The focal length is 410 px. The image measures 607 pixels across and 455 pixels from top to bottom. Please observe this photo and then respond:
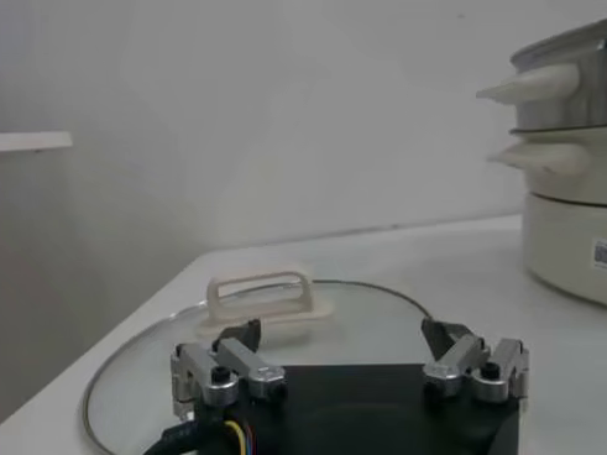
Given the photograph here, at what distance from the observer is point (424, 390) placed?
15.3cm

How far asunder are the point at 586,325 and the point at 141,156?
648 millimetres

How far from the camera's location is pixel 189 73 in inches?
25.54

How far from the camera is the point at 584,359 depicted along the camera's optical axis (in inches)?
10.46

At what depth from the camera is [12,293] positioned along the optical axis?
0.756 metres

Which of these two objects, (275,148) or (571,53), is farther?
(275,148)

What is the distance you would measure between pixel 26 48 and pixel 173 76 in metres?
0.233

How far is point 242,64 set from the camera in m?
0.642

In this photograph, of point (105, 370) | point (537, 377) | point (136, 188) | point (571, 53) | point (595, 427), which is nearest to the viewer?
point (595, 427)

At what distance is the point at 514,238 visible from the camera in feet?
1.778

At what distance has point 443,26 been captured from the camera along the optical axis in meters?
0.612

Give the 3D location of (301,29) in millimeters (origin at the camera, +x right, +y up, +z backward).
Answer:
(-3, 302, -625)

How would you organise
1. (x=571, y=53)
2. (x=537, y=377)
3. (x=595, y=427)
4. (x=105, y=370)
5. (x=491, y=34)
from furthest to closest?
1. (x=491, y=34)
2. (x=105, y=370)
3. (x=571, y=53)
4. (x=537, y=377)
5. (x=595, y=427)

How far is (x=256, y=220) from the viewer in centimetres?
70.1

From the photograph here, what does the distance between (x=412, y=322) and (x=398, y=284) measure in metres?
0.092

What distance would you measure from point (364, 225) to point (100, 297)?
494 millimetres

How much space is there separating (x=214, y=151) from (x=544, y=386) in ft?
1.862

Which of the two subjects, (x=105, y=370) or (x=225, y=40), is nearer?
(x=105, y=370)

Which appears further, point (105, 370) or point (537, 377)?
point (105, 370)

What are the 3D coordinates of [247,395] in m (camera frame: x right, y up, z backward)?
(-0.021, -0.064, -0.155)

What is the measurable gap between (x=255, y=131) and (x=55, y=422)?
1.592 ft

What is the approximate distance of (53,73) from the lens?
66.0 centimetres

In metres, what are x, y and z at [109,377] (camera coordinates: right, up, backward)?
(-0.159, -0.123, -0.336)
